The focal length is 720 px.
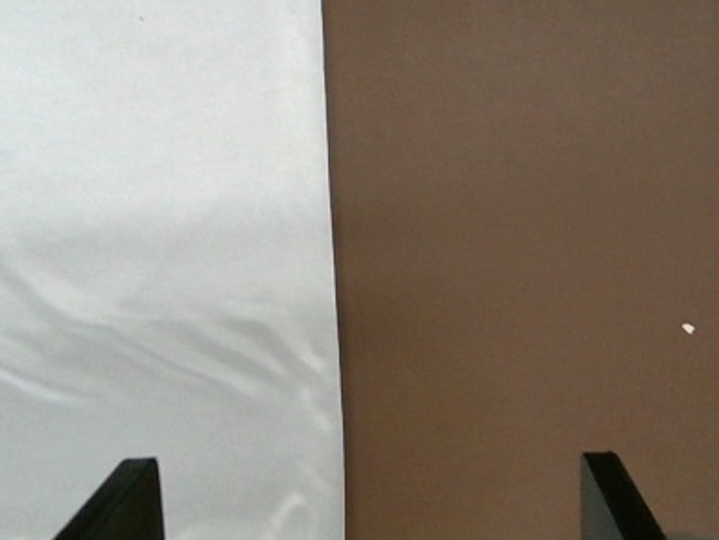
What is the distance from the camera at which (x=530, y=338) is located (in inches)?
23.89

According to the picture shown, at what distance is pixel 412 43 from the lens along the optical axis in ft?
1.874

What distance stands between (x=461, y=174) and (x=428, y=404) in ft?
0.656

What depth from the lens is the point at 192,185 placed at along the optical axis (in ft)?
1.971

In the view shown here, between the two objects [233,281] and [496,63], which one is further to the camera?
[233,281]

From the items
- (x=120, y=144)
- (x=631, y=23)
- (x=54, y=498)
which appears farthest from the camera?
(x=54, y=498)

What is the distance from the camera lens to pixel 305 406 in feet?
2.055

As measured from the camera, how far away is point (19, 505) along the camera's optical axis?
657 mm

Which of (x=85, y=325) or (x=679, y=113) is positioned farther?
(x=85, y=325)

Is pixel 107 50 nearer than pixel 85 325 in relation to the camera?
Yes

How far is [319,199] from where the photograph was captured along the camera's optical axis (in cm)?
59.6

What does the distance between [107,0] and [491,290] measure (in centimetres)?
39.4

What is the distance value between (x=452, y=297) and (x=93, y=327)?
0.304 m

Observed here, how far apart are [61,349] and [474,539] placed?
0.392m

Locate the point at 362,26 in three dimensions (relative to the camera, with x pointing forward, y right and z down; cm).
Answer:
(57.1, 0.2, -19.9)

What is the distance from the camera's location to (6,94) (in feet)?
1.958

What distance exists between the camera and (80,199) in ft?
2.000

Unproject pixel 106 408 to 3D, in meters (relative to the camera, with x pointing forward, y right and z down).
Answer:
(0.638, -0.214, 0.116)

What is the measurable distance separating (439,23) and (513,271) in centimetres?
21.6

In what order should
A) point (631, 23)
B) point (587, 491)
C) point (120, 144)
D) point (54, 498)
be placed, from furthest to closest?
point (54, 498)
point (120, 144)
point (631, 23)
point (587, 491)

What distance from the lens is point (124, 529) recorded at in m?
0.139

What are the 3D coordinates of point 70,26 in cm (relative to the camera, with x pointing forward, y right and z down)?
(58.3, -23.4, -19.8)

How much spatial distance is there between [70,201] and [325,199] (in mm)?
211
